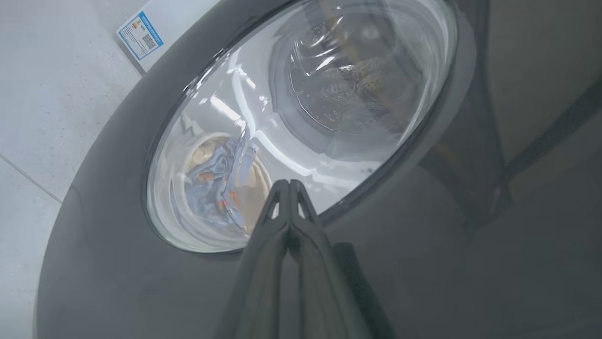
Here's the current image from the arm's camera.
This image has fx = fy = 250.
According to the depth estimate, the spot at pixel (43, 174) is 46.6 centimetres from the camera.
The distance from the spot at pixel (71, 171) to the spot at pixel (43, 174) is 4.9 centimetres.
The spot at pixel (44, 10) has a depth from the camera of 48.6 centimetres.
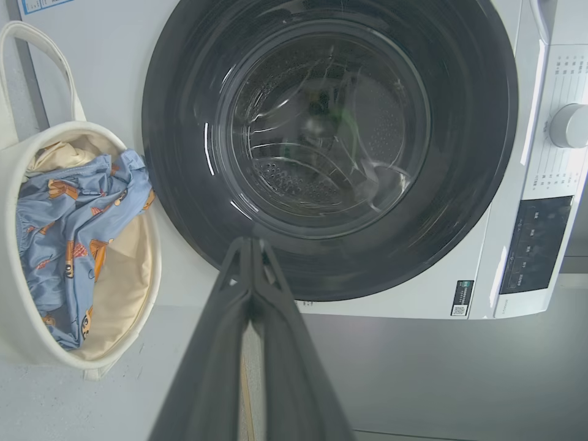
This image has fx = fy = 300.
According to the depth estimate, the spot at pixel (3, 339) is 27.5 centimetres from the camera.
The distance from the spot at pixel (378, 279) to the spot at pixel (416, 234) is 8.4 centimetres.
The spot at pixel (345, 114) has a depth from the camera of 44.5 centimetres.
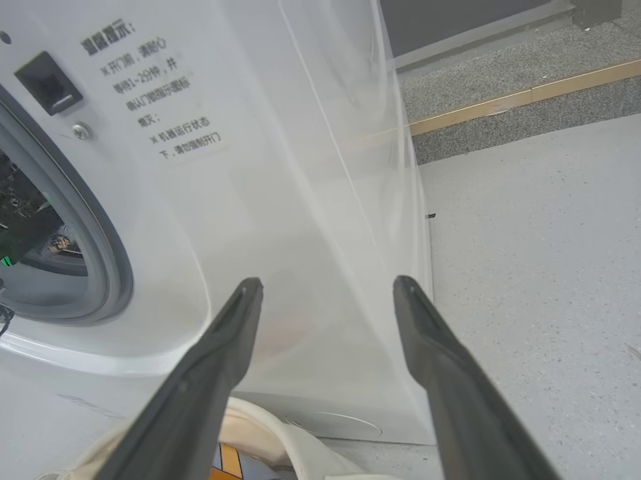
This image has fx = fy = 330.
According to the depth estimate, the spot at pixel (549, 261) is 52.2 centimetres from the camera.
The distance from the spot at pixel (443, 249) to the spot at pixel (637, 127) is 50.0 centimetres.
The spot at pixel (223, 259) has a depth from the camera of 17.7 centimetres.
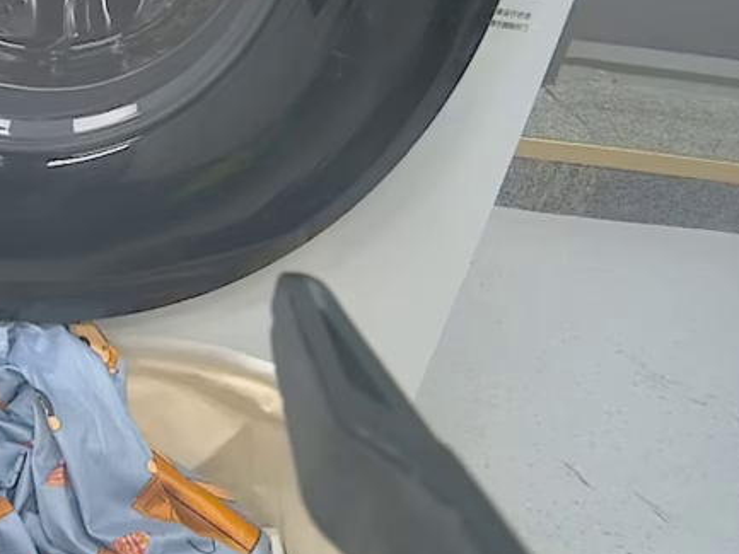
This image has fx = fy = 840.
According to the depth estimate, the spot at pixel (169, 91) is 47.1 centimetres from the camera.
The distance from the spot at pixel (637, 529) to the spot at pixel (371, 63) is 57.6 centimetres.
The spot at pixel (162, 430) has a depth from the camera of 57.1 centimetres.
